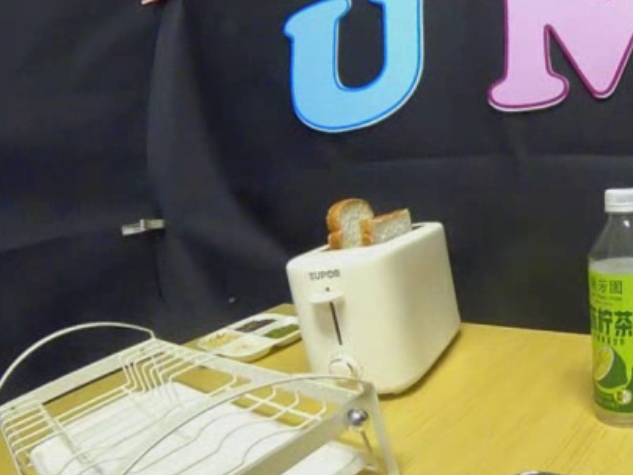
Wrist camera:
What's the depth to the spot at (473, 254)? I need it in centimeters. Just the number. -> 71.9
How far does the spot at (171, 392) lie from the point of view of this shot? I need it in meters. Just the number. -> 0.605
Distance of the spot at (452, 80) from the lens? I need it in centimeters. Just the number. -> 70.8
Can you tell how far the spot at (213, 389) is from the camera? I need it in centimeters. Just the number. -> 60.6
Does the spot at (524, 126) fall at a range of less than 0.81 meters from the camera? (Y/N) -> Y
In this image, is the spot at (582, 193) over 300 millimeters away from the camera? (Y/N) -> Y
